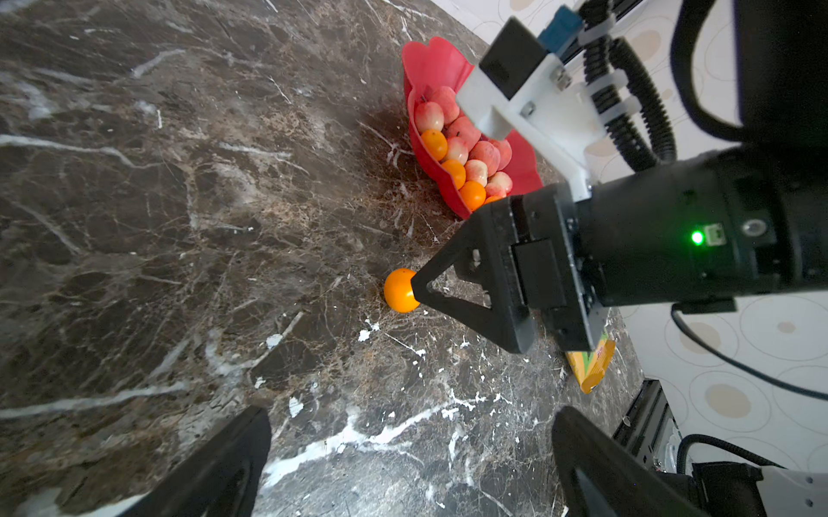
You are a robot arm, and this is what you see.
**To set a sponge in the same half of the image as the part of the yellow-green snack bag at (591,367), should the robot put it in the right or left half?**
Right.

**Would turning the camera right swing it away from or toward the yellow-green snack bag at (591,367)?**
Toward.

